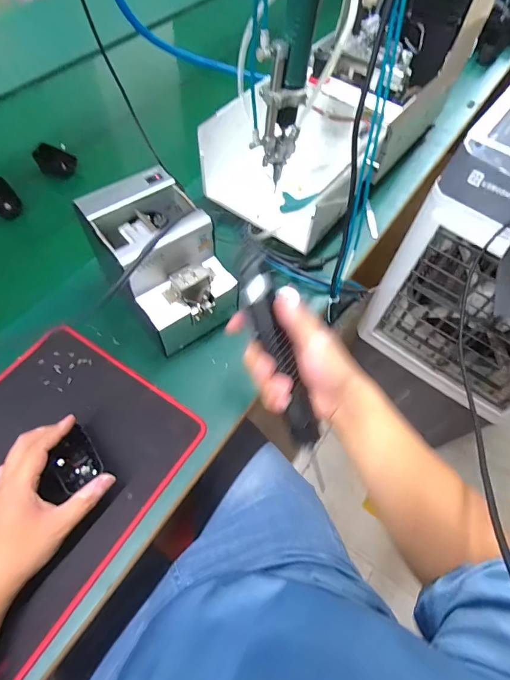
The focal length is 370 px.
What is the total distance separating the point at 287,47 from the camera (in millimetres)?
380

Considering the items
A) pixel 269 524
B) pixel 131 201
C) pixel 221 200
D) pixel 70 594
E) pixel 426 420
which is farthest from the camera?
pixel 426 420

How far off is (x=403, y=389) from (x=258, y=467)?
59.0cm

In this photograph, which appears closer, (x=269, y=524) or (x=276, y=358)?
(x=276, y=358)

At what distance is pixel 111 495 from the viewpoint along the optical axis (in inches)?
16.64

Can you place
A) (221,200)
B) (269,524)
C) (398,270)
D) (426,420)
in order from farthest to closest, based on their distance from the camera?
(426,420), (398,270), (221,200), (269,524)

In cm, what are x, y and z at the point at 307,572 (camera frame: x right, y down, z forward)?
(6.9, 30.2, 48.4)

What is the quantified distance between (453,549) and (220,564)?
30.9cm

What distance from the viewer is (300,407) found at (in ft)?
1.272

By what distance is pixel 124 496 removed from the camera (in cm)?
42.2

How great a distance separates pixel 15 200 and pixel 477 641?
2.713 ft

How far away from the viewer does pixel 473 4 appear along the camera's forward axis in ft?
1.844

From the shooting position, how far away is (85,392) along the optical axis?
48.9 cm

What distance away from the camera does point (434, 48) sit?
61.5 centimetres

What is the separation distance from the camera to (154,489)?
0.430 m

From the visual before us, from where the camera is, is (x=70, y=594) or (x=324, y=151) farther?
(x=324, y=151)

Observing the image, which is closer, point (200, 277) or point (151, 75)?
point (200, 277)

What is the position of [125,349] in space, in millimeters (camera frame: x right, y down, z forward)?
(-187, 13, 535)

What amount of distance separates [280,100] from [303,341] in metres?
0.270

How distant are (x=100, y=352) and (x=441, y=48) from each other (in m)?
0.724

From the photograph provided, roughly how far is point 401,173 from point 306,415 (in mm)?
602

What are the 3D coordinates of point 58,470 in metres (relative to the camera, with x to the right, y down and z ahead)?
(-0.211, 0.139, 0.398)

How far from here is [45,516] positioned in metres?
0.358
